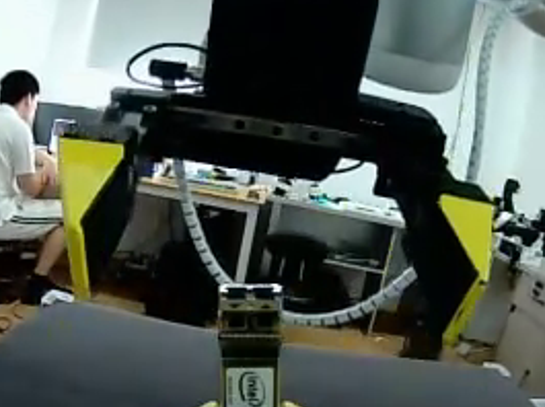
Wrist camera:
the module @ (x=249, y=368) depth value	0.10m
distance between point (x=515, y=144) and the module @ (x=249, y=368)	3.16m
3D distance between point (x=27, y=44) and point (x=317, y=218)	2.37m
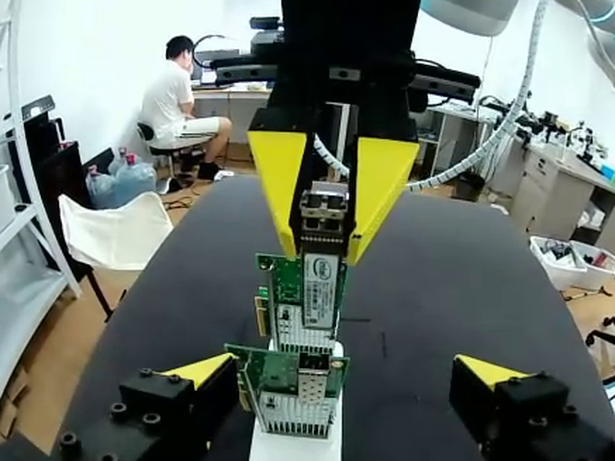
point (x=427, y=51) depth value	2.22m
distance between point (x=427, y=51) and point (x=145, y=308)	2.89m
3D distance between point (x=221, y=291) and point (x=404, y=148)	0.32m
